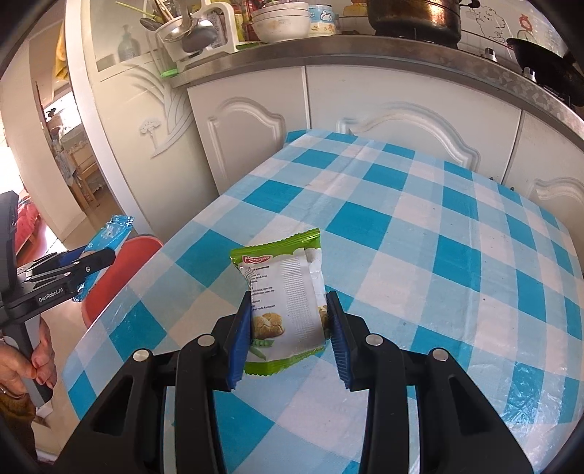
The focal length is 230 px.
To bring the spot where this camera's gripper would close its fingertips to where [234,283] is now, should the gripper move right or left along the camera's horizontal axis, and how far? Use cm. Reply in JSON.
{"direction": "left", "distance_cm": 5.3}

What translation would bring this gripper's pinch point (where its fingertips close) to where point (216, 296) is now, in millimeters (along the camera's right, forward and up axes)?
(-68, 53, -11)

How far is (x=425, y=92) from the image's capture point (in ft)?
0.86

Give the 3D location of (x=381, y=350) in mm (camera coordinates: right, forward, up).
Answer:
(31, 68, -38)

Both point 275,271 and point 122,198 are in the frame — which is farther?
point 122,198

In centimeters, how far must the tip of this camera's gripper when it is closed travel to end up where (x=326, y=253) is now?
8.4

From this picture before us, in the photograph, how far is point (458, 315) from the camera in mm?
143

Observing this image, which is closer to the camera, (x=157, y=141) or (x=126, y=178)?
(x=126, y=178)

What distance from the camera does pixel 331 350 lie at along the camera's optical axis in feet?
0.47

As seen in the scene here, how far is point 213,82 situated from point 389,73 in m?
0.44

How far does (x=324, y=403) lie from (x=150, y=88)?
0.82 meters

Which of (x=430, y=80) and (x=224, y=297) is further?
(x=430, y=80)

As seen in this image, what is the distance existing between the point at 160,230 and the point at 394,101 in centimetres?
79.9

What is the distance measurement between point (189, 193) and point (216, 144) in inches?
9.90

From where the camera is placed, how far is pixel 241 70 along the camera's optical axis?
0.40 metres

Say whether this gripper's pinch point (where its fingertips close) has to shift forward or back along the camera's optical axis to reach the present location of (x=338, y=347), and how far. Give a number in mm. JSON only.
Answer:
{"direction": "back", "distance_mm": 44}

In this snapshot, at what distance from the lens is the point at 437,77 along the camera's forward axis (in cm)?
23.2

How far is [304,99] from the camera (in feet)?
1.29

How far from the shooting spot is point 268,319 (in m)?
0.10

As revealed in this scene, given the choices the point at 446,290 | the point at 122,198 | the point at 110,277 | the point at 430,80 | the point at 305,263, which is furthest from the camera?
the point at 122,198

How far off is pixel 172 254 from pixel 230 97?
17.91 inches

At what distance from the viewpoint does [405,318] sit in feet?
0.50

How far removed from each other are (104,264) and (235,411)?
7.20 inches

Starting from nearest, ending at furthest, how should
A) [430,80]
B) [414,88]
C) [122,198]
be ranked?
1. [430,80]
2. [414,88]
3. [122,198]

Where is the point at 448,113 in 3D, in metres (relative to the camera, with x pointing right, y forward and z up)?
(0.260, 0.264, 0.215)

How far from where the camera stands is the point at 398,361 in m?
0.06

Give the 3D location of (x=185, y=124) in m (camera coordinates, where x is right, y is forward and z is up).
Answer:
(-0.370, 0.634, 0.402)
